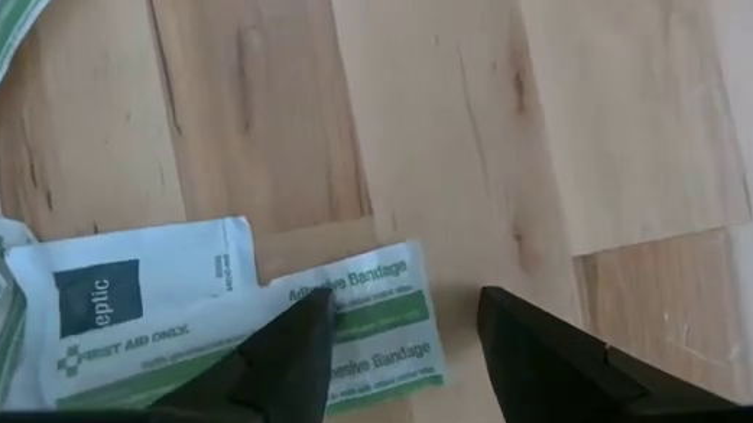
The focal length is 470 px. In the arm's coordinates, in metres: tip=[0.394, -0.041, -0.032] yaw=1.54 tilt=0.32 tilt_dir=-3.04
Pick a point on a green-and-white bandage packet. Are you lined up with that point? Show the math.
Green-and-white bandage packet: at (363, 324)
Where the gripper would land: (413, 305)
Gap right in the picture ≈ -0.011 m
Gap up in the picture ≈ -0.002 m
Picture right, in the arm's axes = (cos(yaw), sin(yaw)) = (cos(1.54), sin(1.54)) = (0.031, 1.000)
Picture up, in the arm's axes = (-sin(yaw), cos(yaw)) = (-1.000, 0.031)
Move = gap right × picture right + gap up × picture up = -0.011 × (0.031, 1.000) + (-0.002) × (-1.000, 0.031) = (0.002, -0.011) m
New position = tip + move = (0.394, -0.041) + (0.002, -0.011) = (0.396, -0.052) m
Length of the move = √(0.002² + (-0.011)²) = 0.011 m
Lined up (within 0.02 m)? 0.011 < 0.02, so yes
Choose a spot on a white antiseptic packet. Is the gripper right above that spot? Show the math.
White antiseptic packet: at (135, 305)
Where the gripper would land: (413, 305)
Gap right in the picture ≈ -0.059 m
Gap up in the picture ≈ 0.002 m
Picture right, in the arm's axes = (cos(yaw), sin(yaw)) = (cos(1.54), sin(1.54)) = (0.031, 1.000)
Picture up, in the arm's axes = (-sin(yaw), cos(yaw)) = (-1.000, 0.031)
Move = gap right × picture right + gap up × picture up = -0.059 × (0.031, 1.000) + 0.002 × (-1.000, 0.031) = (-0.004, -0.059) m
New position = tip + move = (0.394, -0.041) + (-0.004, -0.059) = (0.390, -0.100) m
Length of the move = √((-0.004)² + (-0.059)²) = 0.059 m
Lined up (within 0.02 m)? 0.059 ≥ 0.02, so no
